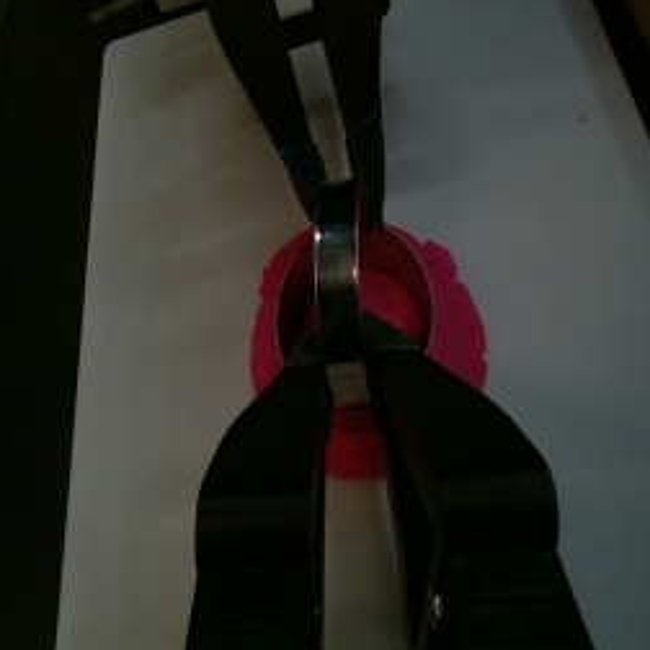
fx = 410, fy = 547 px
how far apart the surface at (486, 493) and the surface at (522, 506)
6mm

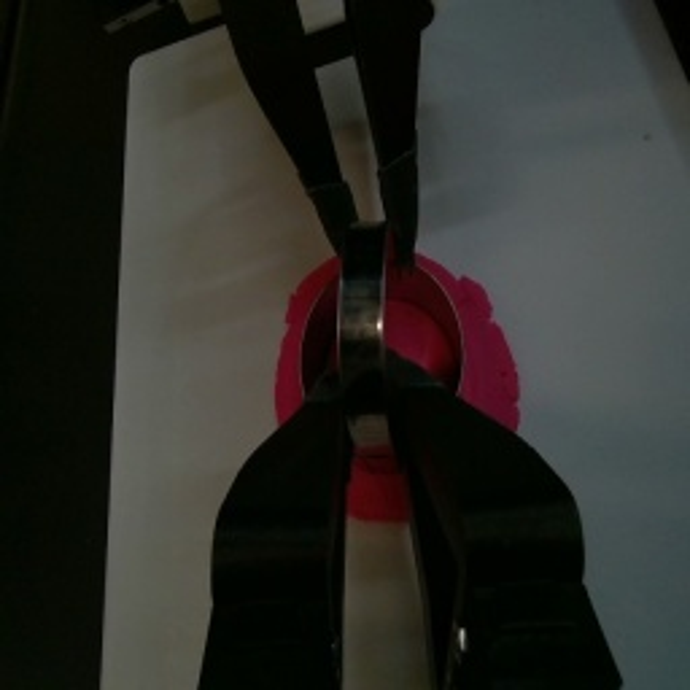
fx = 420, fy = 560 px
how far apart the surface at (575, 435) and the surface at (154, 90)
253mm

